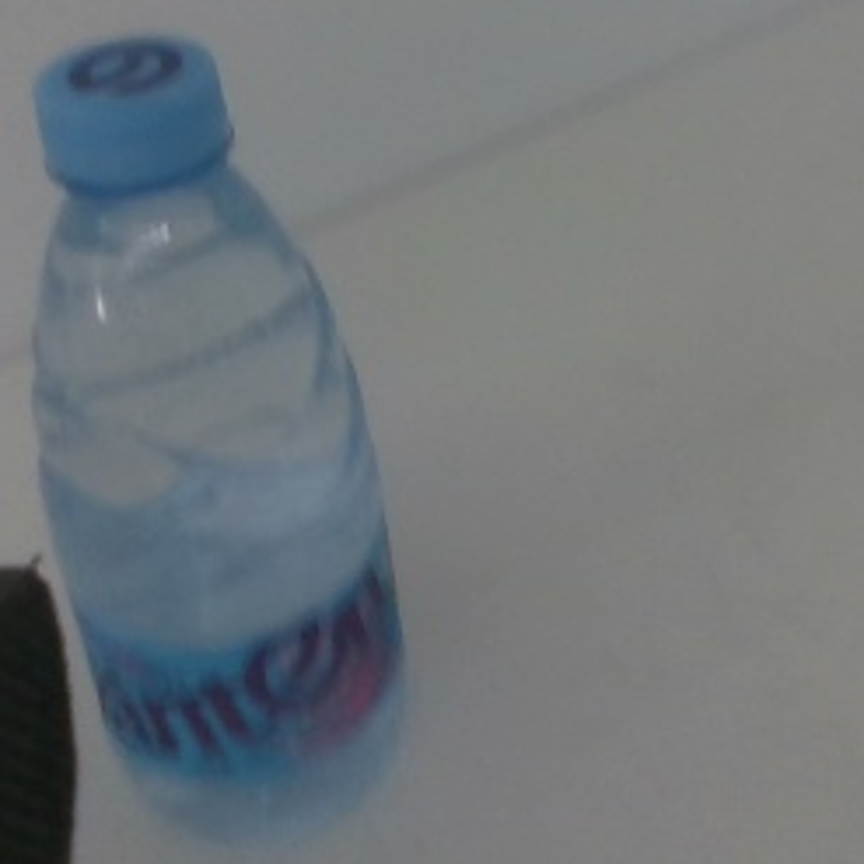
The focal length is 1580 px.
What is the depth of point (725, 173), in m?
0.539
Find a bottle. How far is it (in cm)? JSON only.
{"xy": [208, 617], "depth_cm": 30.4}
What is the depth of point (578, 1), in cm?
57.9
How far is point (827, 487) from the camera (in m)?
0.408
